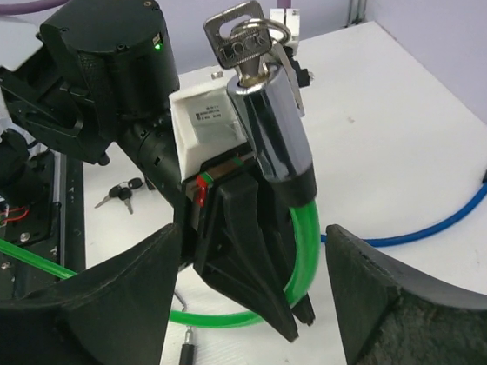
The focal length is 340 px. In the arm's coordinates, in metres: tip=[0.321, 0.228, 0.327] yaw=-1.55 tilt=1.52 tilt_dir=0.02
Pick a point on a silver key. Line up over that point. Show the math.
Silver key: at (238, 37)
Going straight down, the gripper lands at: (265, 298)
Offset right in the picture ≈ 0.002 m
Offset up in the picture ≈ 0.037 m
Picture right, in the arm's axes = (cos(yaw), sin(yaw)) = (cos(-1.55), sin(-1.55)) = (0.021, -1.000)
Picture up, in the arm's axes = (-sin(yaw), cos(yaw)) = (1.000, 0.021)
Move = offset right × picture right + offset up × picture up = 0.002 × (0.021, -1.000) + 0.037 × (1.000, 0.021) = (0.037, -0.001) m
Target = tip + move = (0.321, 0.228) + (0.037, -0.001) = (0.358, 0.227) m
Distance to move = √(0.037² + (-0.001)²) = 0.037 m
Lined up to begin with (within 0.02 m)? 0.037 ≥ 0.02, so no
